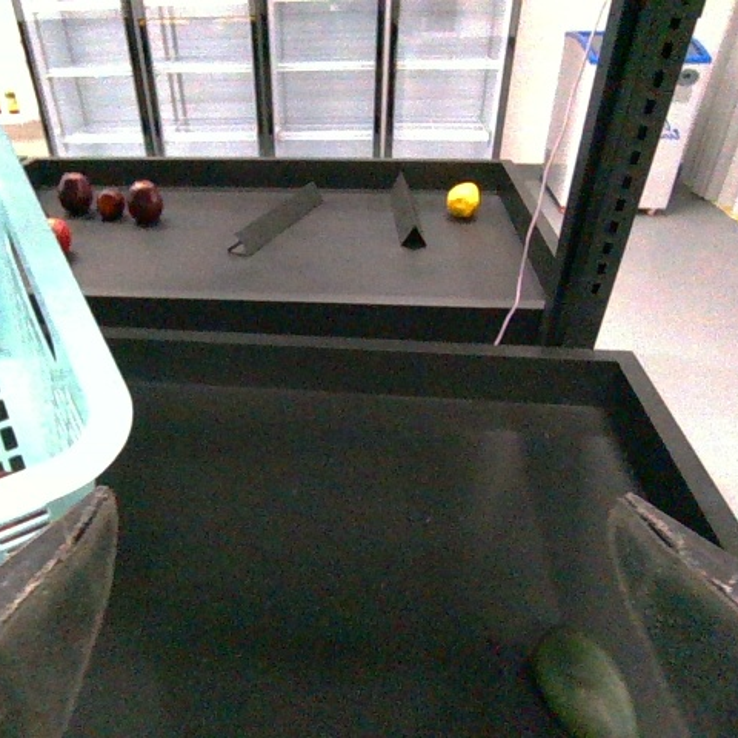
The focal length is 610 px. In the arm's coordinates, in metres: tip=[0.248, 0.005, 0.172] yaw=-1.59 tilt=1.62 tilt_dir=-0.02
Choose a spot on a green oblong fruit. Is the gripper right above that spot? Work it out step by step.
Green oblong fruit: at (580, 683)
Going straight down, the gripper lands: below the image
Error right in the image ≈ 0.173 m
Error up in the image ≈ 0.205 m
Image right, in the arm's axes = (cos(yaw), sin(yaw)) = (cos(-1.59), sin(-1.59)) = (-0.019, -1.000)
Image up, in the arm's axes = (-sin(yaw), cos(yaw)) = (1.000, -0.019)
Move = error right × image right + error up × image up = 0.173 × (-0.019, -1.000) + 0.205 × (1.000, -0.019) = (0.202, -0.177) m
Goal = tip + move = (0.248, 0.005) + (0.202, -0.177) = (0.450, -0.172) m
Distance to move = √(0.202² + (-0.177)²) = 0.269 m
Lined up (within 0.02 m)? 0.269 ≥ 0.02, so no
